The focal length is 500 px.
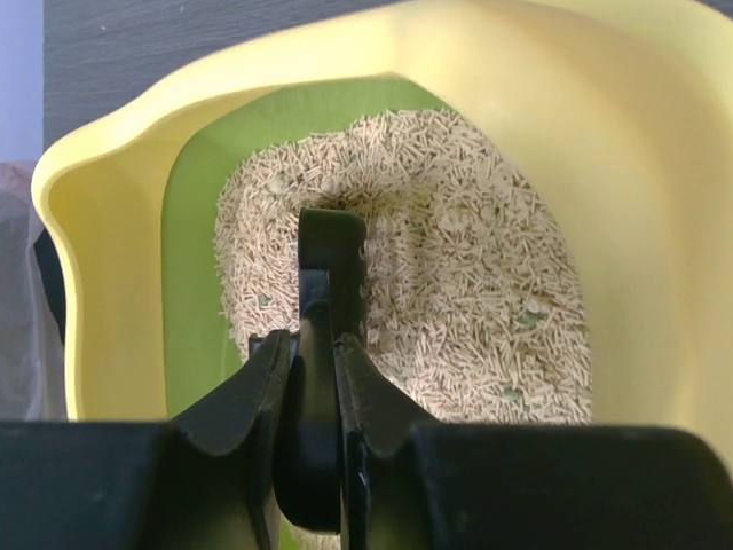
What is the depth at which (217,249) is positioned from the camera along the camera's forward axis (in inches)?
11.85

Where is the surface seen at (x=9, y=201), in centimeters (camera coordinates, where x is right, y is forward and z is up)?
(-19.8, 25.6, 4.1)

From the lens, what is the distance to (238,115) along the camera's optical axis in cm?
23.6

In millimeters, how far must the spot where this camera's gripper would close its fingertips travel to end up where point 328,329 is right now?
8

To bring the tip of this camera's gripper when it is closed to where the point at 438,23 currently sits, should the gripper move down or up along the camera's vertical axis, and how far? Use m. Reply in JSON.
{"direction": "up", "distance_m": 0.063}

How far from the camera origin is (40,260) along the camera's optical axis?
0.799 ft

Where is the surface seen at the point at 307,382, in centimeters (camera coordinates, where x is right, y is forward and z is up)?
(-1.4, 11.3, -2.5)

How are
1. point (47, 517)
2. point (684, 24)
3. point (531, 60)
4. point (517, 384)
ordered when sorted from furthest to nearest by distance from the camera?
1. point (517, 384)
2. point (684, 24)
3. point (531, 60)
4. point (47, 517)

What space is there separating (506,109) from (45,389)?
0.773 ft

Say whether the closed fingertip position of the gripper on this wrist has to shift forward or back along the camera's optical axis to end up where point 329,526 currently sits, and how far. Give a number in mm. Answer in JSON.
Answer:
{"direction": "back", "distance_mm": 56}

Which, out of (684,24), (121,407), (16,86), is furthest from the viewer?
(16,86)

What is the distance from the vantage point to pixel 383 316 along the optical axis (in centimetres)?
26.0

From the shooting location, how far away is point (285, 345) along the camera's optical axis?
0.126 meters

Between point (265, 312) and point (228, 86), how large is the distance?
0.181m

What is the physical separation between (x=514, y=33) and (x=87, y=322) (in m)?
0.217

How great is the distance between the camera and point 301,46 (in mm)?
120

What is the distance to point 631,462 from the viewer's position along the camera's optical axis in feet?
0.112

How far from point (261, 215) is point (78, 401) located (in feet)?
0.450

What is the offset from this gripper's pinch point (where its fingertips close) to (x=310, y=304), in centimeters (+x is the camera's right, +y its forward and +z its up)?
(-0.4, 3.6, 0.9)

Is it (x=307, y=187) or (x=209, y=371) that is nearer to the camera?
(x=307, y=187)

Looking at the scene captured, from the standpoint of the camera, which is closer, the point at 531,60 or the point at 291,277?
the point at 531,60

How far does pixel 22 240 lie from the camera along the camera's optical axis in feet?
0.798

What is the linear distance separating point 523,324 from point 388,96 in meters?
0.118

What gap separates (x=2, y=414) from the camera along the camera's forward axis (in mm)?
205

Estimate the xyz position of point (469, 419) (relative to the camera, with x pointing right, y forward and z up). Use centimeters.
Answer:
(4.8, 23.8, -6.8)

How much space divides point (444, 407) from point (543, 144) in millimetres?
185

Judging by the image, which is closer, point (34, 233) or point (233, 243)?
point (34, 233)
